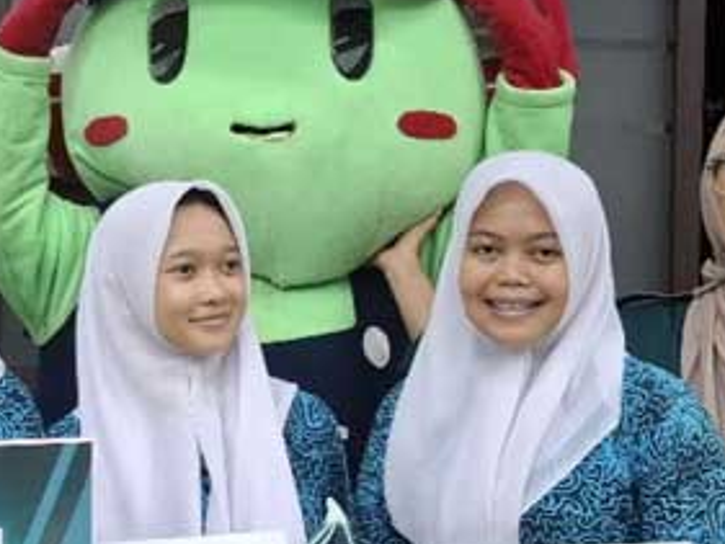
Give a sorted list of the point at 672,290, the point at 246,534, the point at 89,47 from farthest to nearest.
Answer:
the point at 672,290 → the point at 89,47 → the point at 246,534

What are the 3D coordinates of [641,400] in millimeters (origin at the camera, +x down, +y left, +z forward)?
(165, -347, 2018)

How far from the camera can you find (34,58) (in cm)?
255

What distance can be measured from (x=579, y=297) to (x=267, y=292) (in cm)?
67

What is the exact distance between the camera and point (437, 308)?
2.08 meters

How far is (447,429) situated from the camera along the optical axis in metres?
2.01

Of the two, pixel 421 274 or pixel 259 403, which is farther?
pixel 421 274

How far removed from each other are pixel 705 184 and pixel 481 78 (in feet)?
1.32

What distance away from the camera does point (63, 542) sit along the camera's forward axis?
1.74m

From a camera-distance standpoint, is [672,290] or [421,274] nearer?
[421,274]

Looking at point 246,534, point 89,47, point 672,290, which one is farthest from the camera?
point 672,290

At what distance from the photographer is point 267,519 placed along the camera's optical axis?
189cm

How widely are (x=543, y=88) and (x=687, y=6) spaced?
3.78 feet

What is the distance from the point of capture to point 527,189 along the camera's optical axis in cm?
202

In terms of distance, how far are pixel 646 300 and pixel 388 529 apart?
31.2 inches

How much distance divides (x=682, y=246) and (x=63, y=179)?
59.0 inches

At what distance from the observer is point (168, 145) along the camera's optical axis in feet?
7.98

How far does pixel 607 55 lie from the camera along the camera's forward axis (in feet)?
12.0

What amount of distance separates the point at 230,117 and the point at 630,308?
74cm

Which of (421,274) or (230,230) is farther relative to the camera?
(421,274)

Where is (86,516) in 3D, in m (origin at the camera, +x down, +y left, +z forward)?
(0.28, 0.32, 1.76)

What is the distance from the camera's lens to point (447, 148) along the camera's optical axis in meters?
2.55

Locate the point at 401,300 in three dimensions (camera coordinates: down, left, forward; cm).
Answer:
(5, -6, 257)
